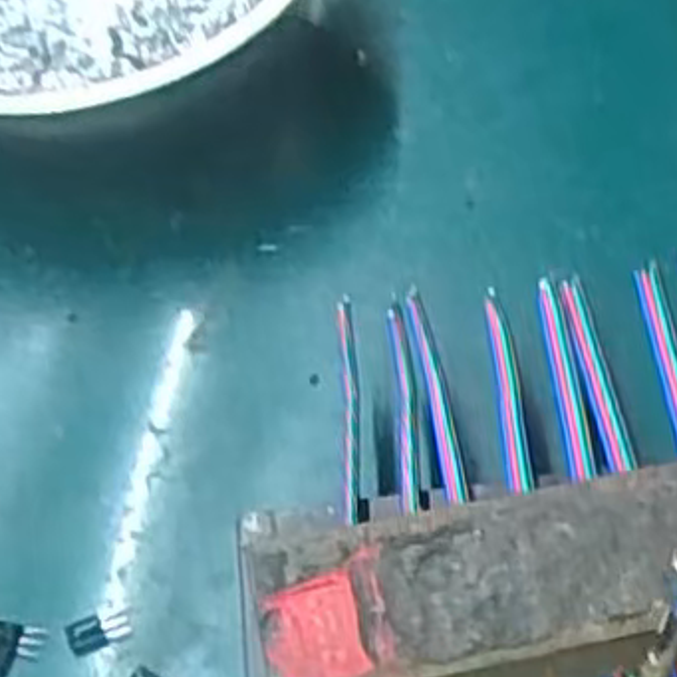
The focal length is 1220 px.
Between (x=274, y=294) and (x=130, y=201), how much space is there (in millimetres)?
45

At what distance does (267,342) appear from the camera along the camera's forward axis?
28.9 cm

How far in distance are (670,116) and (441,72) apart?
61 mm

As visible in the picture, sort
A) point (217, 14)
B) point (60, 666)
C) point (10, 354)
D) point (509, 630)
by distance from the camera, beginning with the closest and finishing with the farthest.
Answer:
point (509, 630), point (60, 666), point (10, 354), point (217, 14)

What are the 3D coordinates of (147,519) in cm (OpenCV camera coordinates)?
(-4.0, 3.8, 26.2)

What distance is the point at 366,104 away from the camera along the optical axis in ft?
1.095

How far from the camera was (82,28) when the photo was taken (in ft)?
1.072

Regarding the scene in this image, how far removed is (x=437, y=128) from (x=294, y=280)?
60 mm

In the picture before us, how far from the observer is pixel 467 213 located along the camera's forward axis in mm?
308

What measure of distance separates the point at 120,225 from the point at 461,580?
147 mm

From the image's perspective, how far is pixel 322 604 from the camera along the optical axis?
20.3cm

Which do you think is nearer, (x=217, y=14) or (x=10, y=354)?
(x=10, y=354)

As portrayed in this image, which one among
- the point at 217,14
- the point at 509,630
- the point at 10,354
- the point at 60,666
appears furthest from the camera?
the point at 217,14

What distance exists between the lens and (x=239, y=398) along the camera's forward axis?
280 mm

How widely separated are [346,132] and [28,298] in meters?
0.089

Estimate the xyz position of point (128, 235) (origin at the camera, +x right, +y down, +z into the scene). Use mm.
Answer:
(-50, -24, 310)

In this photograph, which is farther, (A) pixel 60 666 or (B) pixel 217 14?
(B) pixel 217 14

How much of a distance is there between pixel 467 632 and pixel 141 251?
14.5 cm

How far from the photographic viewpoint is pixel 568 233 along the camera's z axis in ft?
0.980

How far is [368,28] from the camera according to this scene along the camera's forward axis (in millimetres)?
350

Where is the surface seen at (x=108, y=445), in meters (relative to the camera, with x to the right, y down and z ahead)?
(-0.050, 0.024, 0.274)

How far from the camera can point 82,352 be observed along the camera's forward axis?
29.2 centimetres
